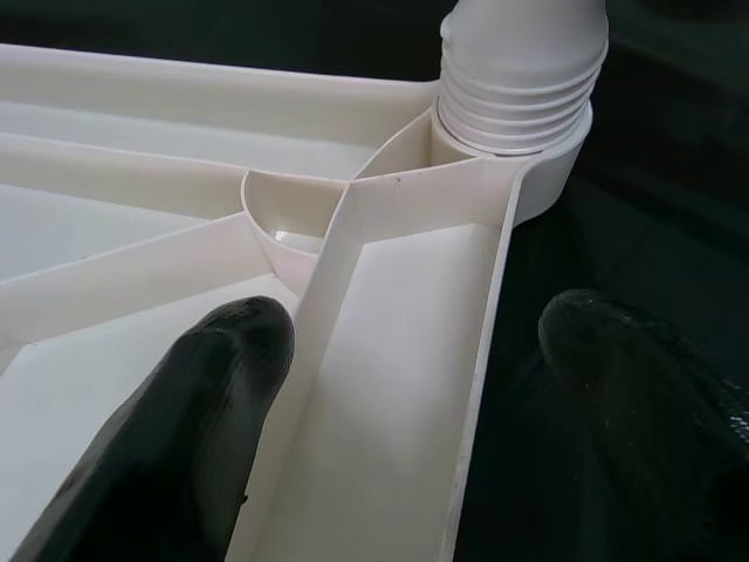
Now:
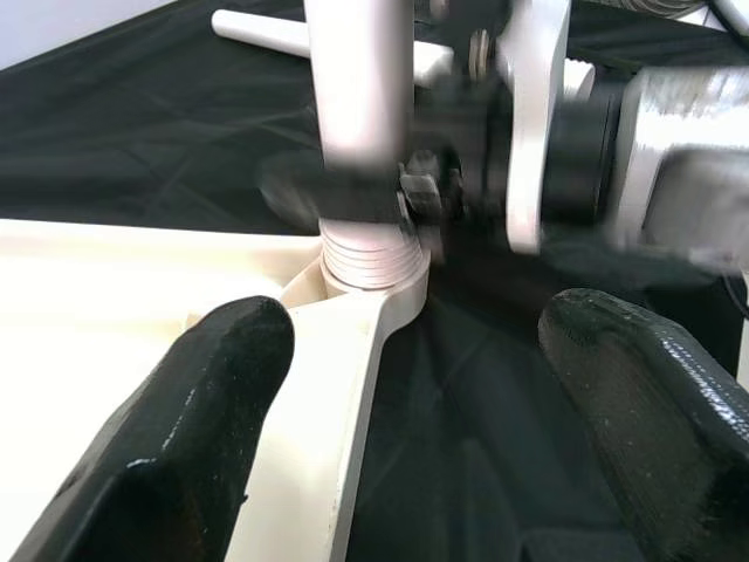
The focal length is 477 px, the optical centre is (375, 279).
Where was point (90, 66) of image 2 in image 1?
out of view
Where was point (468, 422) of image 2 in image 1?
hidden
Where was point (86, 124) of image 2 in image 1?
out of view
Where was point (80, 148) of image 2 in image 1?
out of view
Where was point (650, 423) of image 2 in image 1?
on the gripper
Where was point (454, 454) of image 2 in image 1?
hidden
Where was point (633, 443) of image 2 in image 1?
on the gripper
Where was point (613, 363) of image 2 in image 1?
on the gripper
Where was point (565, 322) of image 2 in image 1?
on the gripper
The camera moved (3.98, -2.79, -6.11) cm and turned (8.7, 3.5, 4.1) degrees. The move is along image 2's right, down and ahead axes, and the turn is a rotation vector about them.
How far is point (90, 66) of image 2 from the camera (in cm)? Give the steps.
Same point in image 1: out of view, so can't triangulate
Depth by eye ≈ 41.4 cm
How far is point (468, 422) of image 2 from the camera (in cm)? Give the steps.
Same point in image 1: hidden, so can't triangulate
Depth by eye ≈ 19.9 cm
